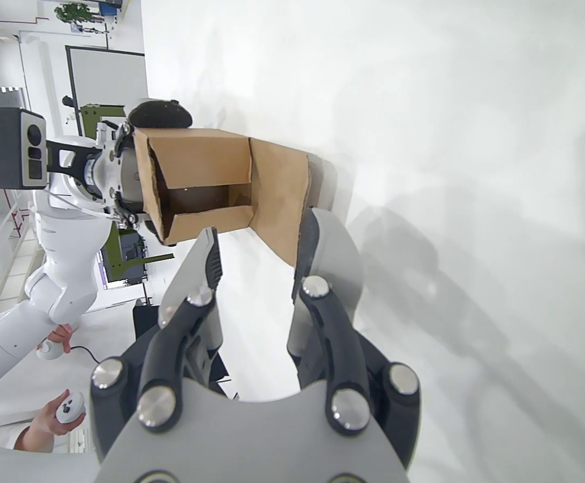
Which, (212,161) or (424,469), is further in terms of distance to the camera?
(212,161)

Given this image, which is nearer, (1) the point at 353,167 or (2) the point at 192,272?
(2) the point at 192,272

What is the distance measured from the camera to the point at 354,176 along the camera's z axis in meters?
0.126

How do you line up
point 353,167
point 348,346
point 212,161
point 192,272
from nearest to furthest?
point 348,346
point 192,272
point 353,167
point 212,161

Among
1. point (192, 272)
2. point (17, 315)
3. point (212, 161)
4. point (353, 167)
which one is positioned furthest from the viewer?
point (17, 315)

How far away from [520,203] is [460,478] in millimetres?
121

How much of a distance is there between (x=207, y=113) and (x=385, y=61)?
0.228 metres

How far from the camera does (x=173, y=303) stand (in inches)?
3.31

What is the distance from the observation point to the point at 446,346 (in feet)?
0.349

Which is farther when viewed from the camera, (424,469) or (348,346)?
(424,469)

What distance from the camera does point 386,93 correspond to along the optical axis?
0.102 meters

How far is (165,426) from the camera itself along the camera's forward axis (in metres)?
0.051

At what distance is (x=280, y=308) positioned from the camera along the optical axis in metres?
0.221

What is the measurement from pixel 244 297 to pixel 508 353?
0.781 feet

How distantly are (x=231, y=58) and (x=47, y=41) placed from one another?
6.710 meters

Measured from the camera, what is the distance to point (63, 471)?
33.1 centimetres

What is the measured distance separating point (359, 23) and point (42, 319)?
0.667 meters

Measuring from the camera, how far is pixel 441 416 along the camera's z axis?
0.114m

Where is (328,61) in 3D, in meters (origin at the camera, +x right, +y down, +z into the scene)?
(0.019, -0.090, 0.122)

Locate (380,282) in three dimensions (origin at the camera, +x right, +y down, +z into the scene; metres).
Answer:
(0.042, 0.019, 0.127)

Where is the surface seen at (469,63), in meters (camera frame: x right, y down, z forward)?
(0.056, -0.056, 0.077)

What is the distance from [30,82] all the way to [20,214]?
2.811m

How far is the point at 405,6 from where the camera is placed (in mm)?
87
